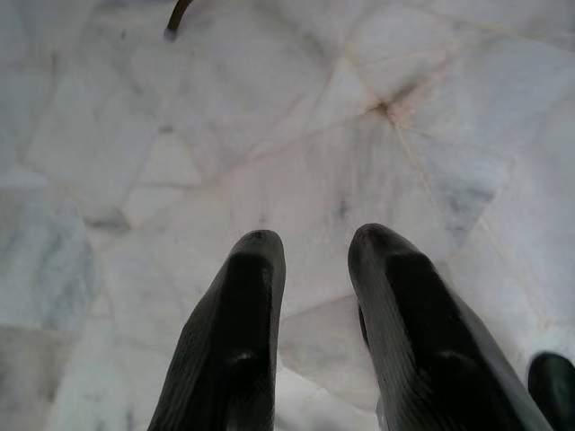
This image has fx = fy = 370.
<question>Tell me the distance between the camera and the point at (318,271). Tell me briefly.</question>
<answer>It's about 69.3 cm away.</answer>
<question>How far off is the point at (376,117) from whoever took this picture? Tell me briefly.</question>
<answer>The point at (376,117) sits about 71.7 cm away.</answer>
<question>the point at (413,220) or the point at (201,60) nearer to camera
Tell me briefly.</question>
<answer>Pretty sure it's the point at (413,220).</answer>
<question>Quick one: depth of the point at (142,197)? Tell me briefly.</question>
<answer>Roughly 81.6 cm.</answer>
<question>The point at (171,298) to the point at (376,117), how far? Tell me briefly.</question>
<answer>Estimated: 56.5 cm.</answer>
<question>Ranking the point at (511,340) and the point at (171,298) by distance from the camera, which comes out farther? Tell me briefly.</question>
<answer>The point at (171,298) is the more distant one.</answer>
